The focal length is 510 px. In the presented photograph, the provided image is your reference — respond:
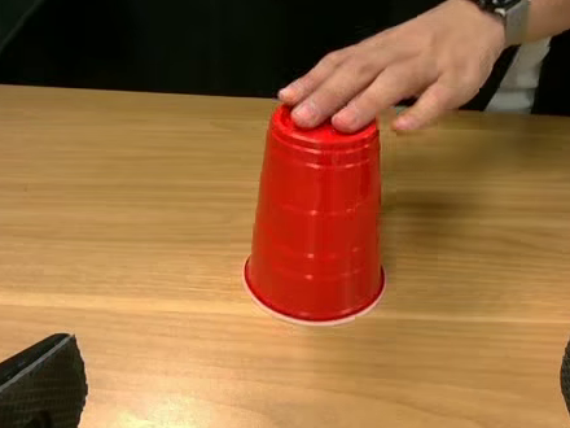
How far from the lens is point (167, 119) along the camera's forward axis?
549 mm

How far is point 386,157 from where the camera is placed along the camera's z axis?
1.612 feet

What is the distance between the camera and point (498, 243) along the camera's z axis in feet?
1.240

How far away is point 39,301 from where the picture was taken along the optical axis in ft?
1.045

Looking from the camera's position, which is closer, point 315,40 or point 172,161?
point 172,161

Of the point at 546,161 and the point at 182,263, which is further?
the point at 546,161

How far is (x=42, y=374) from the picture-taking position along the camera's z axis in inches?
2.92

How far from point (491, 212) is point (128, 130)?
0.359m

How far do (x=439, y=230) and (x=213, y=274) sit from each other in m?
0.177

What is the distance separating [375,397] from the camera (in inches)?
10.39

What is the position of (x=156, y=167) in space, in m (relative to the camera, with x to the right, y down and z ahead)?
(-0.115, -0.042, 0.460)

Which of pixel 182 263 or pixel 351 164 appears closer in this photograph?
pixel 351 164

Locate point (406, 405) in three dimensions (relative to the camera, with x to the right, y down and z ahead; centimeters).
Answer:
(6.2, 9.8, 26.0)

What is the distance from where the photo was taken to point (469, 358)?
0.286 metres

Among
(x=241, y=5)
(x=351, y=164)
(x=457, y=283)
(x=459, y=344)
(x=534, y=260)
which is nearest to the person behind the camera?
(x=351, y=164)

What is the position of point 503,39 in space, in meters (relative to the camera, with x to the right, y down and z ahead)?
(0.146, -0.116, 0.323)

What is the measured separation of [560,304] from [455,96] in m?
0.154

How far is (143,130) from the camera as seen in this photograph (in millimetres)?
525

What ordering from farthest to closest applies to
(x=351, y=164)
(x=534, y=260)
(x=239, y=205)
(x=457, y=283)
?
(x=239, y=205)
(x=534, y=260)
(x=457, y=283)
(x=351, y=164)

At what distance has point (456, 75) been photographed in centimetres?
29.9

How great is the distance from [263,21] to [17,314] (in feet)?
1.552

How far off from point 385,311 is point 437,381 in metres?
0.056

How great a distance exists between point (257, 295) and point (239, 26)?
0.444 meters
